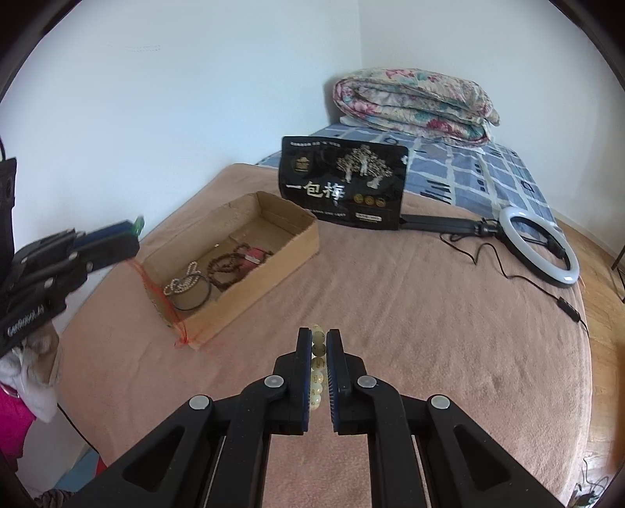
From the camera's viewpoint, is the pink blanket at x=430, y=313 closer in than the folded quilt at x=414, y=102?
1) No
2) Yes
2)

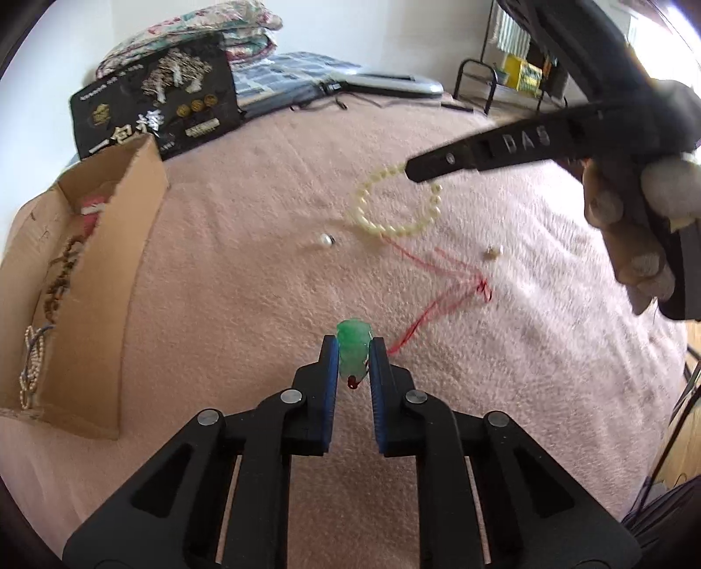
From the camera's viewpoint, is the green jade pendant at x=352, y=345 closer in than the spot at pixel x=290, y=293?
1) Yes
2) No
1)

